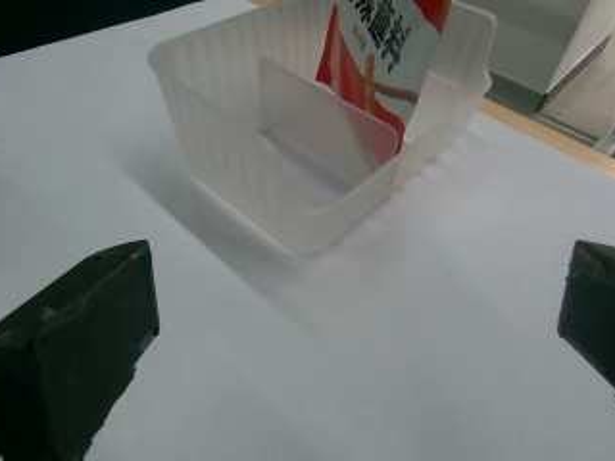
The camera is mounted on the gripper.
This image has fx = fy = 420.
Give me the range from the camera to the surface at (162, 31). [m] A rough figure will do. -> 0.47 meters
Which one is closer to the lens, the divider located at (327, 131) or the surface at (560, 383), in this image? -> the surface at (560, 383)
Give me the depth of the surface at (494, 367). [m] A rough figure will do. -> 0.22 meters
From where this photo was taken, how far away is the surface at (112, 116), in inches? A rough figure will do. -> 14 inches
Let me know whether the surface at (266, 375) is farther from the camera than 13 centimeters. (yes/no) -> yes
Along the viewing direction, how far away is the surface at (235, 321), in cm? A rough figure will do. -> 24 centimeters
